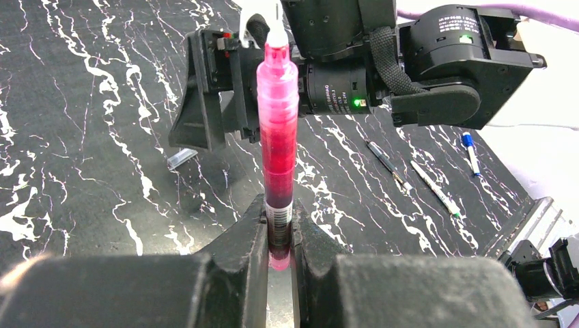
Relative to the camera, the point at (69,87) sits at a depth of 14.9 in.
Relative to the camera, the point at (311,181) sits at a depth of 18.0 in.
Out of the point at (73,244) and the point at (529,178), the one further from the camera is the point at (529,178).
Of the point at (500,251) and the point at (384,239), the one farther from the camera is the point at (500,251).
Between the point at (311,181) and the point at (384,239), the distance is 5.7 in.
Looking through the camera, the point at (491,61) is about 6.9 in away.
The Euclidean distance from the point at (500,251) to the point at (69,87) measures 29.7 in.
